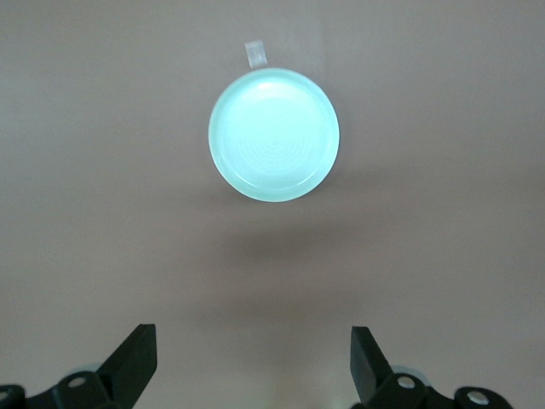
In camera coordinates, the surface at (143,293) has a depth of 55.9 cm.
The surface at (146,394) and the surface at (234,73) differ in depth, and the closer of them is the surface at (234,73).
Of the surface at (498,77) and the surface at (454,294), the one with the larger depth is the surface at (454,294).
The surface at (189,62) has a depth from the camera of 45.1 cm.
The depth at the surface at (8,227) is 53.1 cm.
